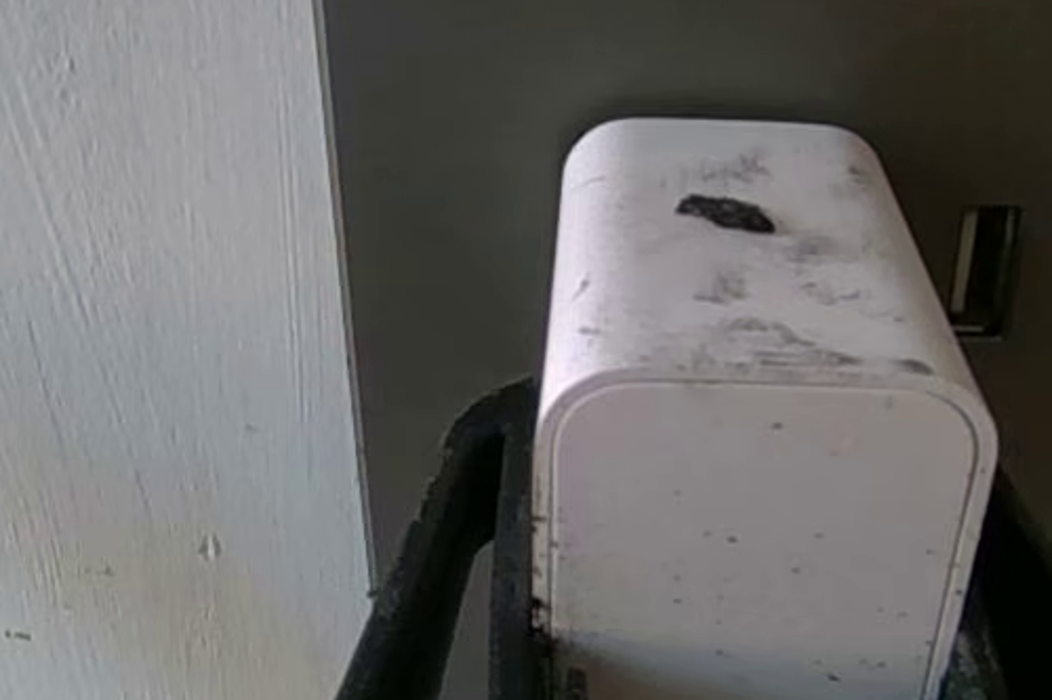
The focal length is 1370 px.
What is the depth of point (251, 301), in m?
0.153
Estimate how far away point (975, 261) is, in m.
0.136
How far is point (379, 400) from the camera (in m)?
0.147
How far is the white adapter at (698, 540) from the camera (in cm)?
9.4
